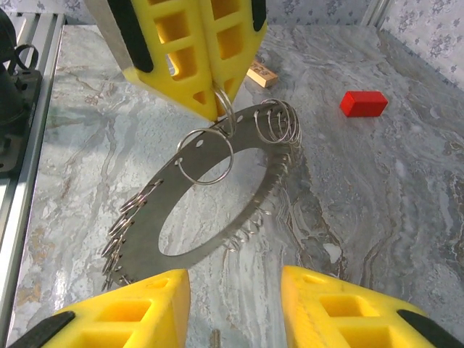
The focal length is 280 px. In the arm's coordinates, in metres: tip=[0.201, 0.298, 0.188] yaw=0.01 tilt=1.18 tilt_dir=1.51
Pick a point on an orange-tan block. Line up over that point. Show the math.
Orange-tan block: pixel (262, 74)
Spot straight below the gripper: below the image
Error right in the image ≈ 0.075 m
Error up in the image ≈ 0.401 m
Image right, in the arm's axes = (cos(yaw), sin(yaw)) = (cos(0.01), sin(0.01)) = (1.000, 0.010)
Image up, in the arm's axes = (-sin(yaw), cos(yaw)) = (-0.010, 1.000)
Move = error right × image right + error up × image up = 0.075 × (1.000, 0.010) + 0.401 × (-0.010, 1.000) = (0.071, 0.402) m
New position = tip + move = (0.201, 0.298) + (0.071, 0.402) = (0.272, 0.700) m
Distance to move = √(0.071² + 0.402²) = 0.408 m
Lined up before the move (within 0.02 m)? 0.408 ≥ 0.02, so no
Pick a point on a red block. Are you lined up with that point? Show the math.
Red block: pixel (364, 103)
Spot straight below the gripper: below the image
Error right in the image ≈ 0.224 m
Error up in the image ≈ 0.328 m
Image right, in the arm's axes = (cos(yaw), sin(yaw)) = (cos(0.01), sin(0.01)) = (1.000, 0.010)
Image up, in the arm's axes = (-sin(yaw), cos(yaw)) = (-0.010, 1.000)
Move = error right × image right + error up × image up = 0.224 × (1.000, 0.010) + 0.328 × (-0.010, 1.000) = (0.221, 0.330) m
New position = tip + move = (0.201, 0.298) + (0.221, 0.330) = (0.422, 0.628) m
Distance to move = √(0.221² + 0.330²) = 0.397 m
Lined up (within 0.02 m)? 0.397 ≥ 0.02, so no
